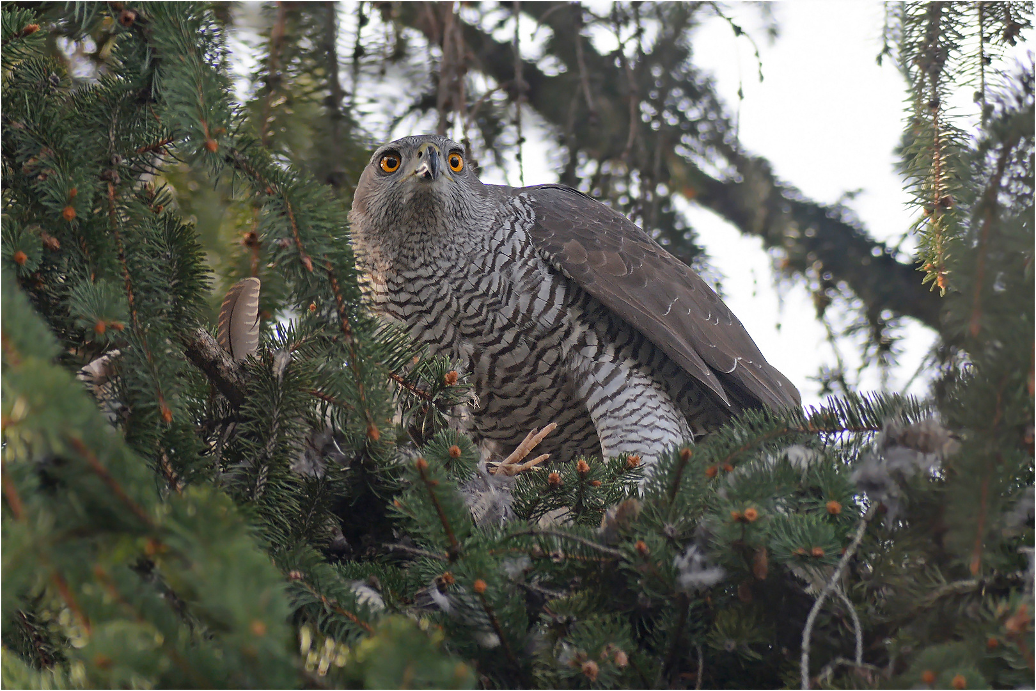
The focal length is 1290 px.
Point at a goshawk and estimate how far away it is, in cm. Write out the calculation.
Position in the image: (551, 309)
Opposite edges: (355, 194), (797, 405)
Size in the image = sqrt((797 - 355)^2 + (405 - 194)^2) = 490 px
True size: about 37.0 cm
Distance from the camera = focal length * true size / size in the image = 1290 * 37.0 / 490 = 97.4 cm
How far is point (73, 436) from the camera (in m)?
0.526
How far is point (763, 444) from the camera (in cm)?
68.7
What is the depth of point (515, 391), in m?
0.976
